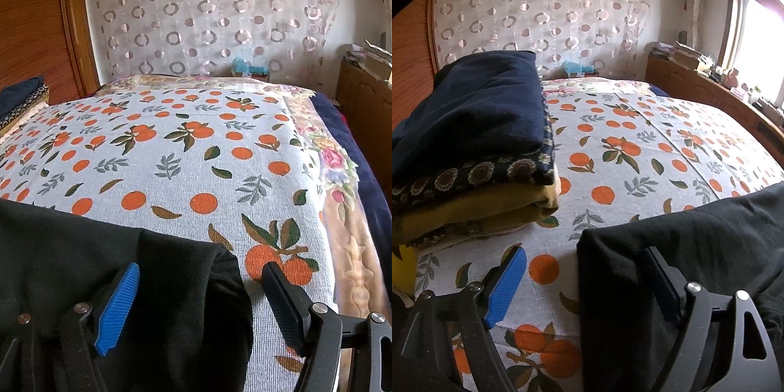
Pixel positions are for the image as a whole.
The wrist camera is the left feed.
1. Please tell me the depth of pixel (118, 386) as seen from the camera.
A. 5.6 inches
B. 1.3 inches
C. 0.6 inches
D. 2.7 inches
D.
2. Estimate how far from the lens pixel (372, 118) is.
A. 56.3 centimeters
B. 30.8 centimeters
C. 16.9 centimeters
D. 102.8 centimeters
D.
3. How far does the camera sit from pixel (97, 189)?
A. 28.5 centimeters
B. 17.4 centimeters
B.
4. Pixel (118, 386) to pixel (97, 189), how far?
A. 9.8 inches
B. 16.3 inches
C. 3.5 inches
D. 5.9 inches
D.
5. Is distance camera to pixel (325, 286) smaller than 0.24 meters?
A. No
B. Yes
B.
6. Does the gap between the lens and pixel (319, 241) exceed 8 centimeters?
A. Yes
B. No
A.
